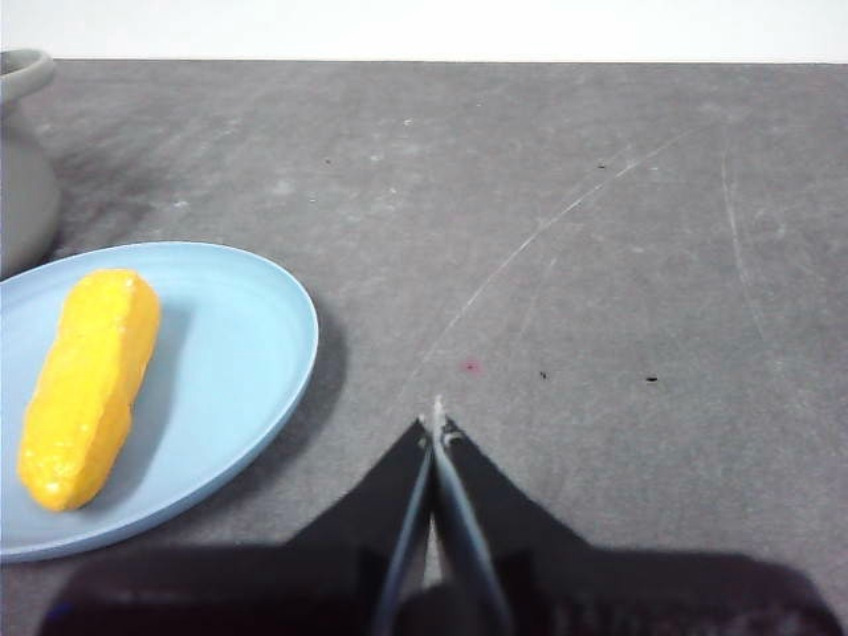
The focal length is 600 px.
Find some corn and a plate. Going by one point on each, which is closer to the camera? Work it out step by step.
Corn: pixel (88, 382), depth ≈ 24.5 cm
Plate: pixel (253, 345), depth ≈ 31.0 cm
Compare the depths: 24.5 < 31.0
Answer: corn
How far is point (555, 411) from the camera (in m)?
0.276
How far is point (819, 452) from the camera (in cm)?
25.4
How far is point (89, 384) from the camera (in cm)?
24.4
